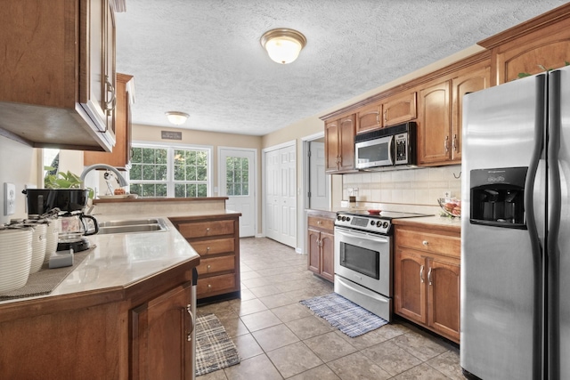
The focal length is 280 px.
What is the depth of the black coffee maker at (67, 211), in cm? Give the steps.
Opposite edges: (22, 190), (88, 248)
Actual span ≈ 36.9 cm
Span in pixels = √((88 − 22)² + (248 − 190)²) = 88 px
Distance = focal length × actual span / span in pixels = 280 × 36.9 / 88 = 117.4 cm
